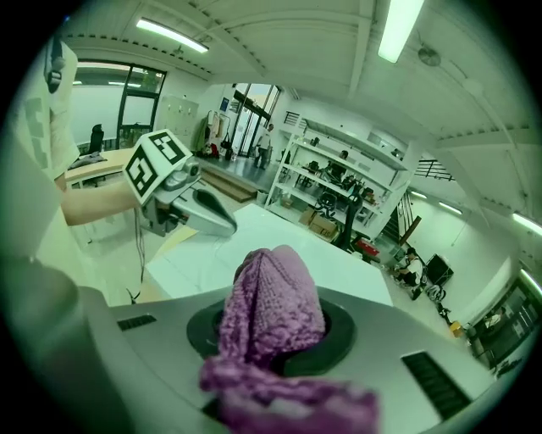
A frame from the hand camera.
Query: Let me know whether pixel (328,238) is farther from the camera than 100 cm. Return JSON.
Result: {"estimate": true}
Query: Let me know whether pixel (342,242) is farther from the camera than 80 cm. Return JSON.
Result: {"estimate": true}
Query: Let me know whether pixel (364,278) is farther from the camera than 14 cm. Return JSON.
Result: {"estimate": true}
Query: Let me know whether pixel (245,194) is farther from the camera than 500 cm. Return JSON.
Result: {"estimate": false}
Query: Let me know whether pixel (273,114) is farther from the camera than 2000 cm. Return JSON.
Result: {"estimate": false}
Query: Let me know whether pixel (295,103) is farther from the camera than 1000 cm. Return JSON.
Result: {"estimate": false}
